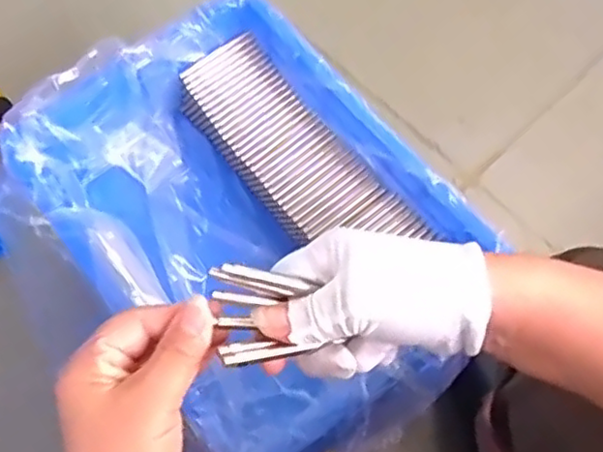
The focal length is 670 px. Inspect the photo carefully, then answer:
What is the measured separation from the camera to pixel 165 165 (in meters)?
0.73

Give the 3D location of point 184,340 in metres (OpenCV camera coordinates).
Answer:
(-0.058, 0.057, 0.327)

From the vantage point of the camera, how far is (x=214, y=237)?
70.1 cm

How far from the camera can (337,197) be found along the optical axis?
0.67 m

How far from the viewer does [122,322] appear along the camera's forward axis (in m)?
0.33

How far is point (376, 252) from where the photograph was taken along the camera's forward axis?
0.34m

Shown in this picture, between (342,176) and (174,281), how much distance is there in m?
0.20

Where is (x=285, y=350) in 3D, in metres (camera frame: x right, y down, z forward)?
(-0.009, 0.063, 0.334)

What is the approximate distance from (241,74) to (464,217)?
28.6 cm

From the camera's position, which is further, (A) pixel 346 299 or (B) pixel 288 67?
(B) pixel 288 67

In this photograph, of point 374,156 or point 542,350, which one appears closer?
point 542,350

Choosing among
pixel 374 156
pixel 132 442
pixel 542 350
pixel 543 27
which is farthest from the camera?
pixel 543 27

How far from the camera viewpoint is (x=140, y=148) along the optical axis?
2.415 ft

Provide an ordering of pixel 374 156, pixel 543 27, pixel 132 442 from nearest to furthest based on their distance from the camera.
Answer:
pixel 132 442, pixel 374 156, pixel 543 27

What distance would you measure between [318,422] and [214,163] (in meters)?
0.34

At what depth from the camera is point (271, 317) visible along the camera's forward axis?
33.3 centimetres

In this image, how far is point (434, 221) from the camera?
63.4cm

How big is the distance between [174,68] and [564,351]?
1.624 feet

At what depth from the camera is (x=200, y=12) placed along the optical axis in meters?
0.68

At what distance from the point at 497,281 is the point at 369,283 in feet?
0.21

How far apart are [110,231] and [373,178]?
0.26m

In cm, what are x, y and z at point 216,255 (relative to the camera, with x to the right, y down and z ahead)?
(-9.0, 3.1, 69.2)

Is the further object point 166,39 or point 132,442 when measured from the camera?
point 166,39
